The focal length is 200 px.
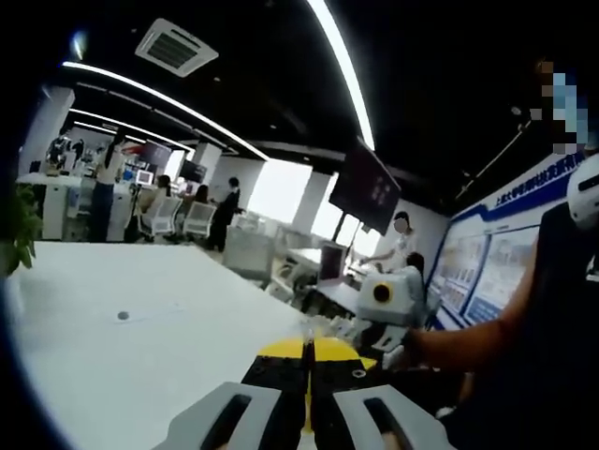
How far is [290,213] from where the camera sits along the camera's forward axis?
505.1 cm

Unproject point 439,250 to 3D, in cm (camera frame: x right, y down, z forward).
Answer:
(272.4, 15.6, 352.7)

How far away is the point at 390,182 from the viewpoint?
1.046 m

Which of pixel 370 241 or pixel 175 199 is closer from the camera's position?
pixel 175 199

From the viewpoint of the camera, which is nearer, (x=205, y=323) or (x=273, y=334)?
(x=205, y=323)

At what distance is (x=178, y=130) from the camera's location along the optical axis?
421.4 cm

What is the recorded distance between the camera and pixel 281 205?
16.794 feet

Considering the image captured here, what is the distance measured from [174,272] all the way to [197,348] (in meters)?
0.466

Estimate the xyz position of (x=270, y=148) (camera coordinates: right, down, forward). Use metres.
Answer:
(-1.038, -2.452, 4.642)

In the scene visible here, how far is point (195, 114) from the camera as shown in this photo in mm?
2688

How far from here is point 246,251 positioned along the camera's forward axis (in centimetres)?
153.9

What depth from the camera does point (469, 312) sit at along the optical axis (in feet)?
4.829

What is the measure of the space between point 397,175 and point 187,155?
5.989 metres

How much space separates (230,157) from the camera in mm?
5545

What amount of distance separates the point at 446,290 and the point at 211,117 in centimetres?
521.7

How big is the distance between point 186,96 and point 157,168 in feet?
5.012

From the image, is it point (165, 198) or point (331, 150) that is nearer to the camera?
point (165, 198)
